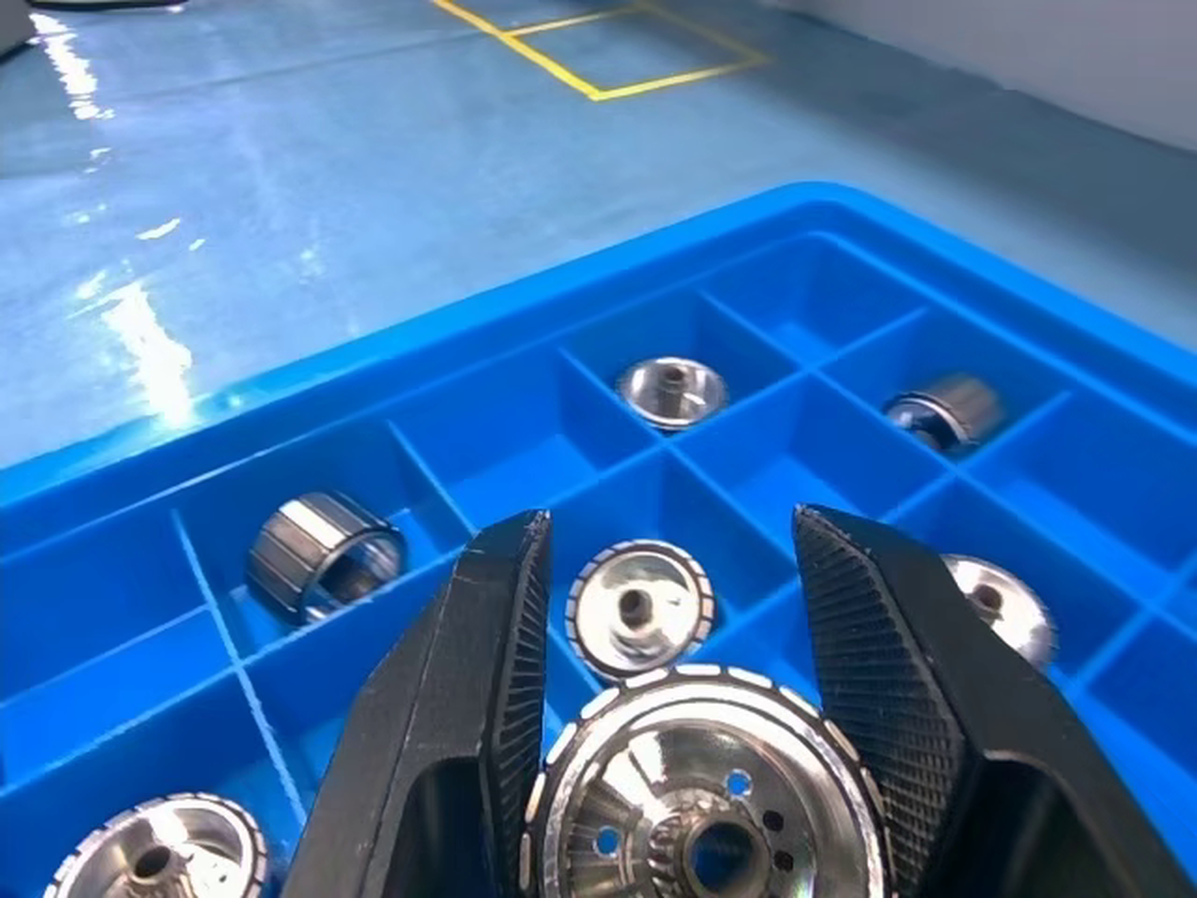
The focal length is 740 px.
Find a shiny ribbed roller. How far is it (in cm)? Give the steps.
Location: (702, 796)
Edges: (541, 781), (872, 781)
Apparent size = 872 - 541 = 331 px
Physical size: about 3.2 cm
Distance = focal length * physical size / apparent size = 740 * 3.2 / 331 = 7.2 cm
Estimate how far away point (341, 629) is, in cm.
15.9
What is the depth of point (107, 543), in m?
0.17
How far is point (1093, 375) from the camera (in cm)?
20.5
